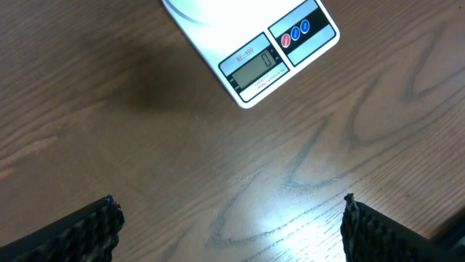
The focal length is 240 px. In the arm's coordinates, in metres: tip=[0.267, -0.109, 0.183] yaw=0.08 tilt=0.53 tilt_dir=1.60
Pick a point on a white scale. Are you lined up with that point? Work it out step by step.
White scale: pixel (259, 38)
Where the gripper would land: (228, 171)
Gap right in the image: about 0.033 m
Gap up in the image: about 0.154 m
Image right, in the arm's axes = (cos(yaw), sin(yaw)) = (cos(0.08), sin(0.08)) = (0.997, 0.080)
Image up, in the arm's axes = (-sin(yaw), cos(yaw)) = (-0.080, 0.997)
Move = gap right * image right + gap up * image up = 0.033 * (0.997, 0.080) + 0.154 * (-0.080, 0.997) = (0.021, 0.156) m
Target = tip + move = (0.267, -0.109) + (0.021, 0.156) = (0.288, 0.047) m
Distance to move = sqrt(0.021^2 + 0.156^2) = 0.157 m
Lined up (within 0.02 m)? 0.157 >= 0.02, so no
